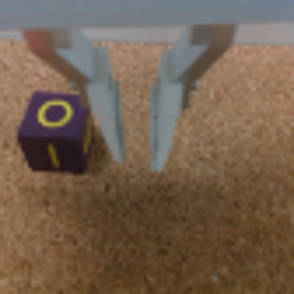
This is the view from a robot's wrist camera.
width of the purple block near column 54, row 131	3.6 cm
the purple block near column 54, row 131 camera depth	20.5 cm
